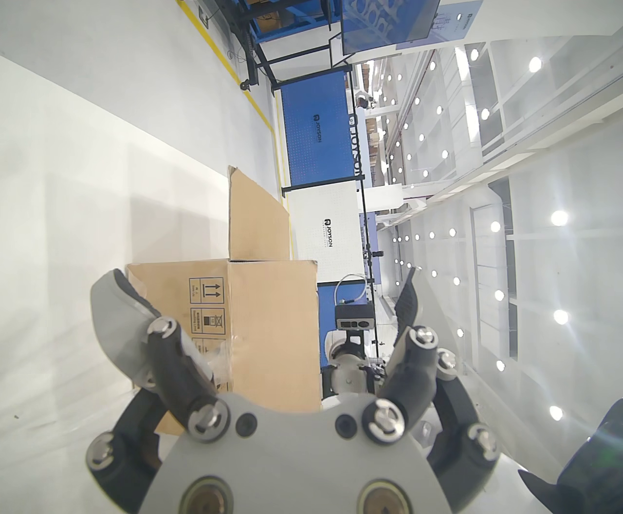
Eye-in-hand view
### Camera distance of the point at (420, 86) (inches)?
210 in

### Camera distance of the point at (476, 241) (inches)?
196 in

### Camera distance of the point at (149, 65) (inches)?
45 in

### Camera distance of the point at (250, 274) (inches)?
12 in

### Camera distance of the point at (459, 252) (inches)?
216 in

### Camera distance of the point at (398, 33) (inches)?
82 in

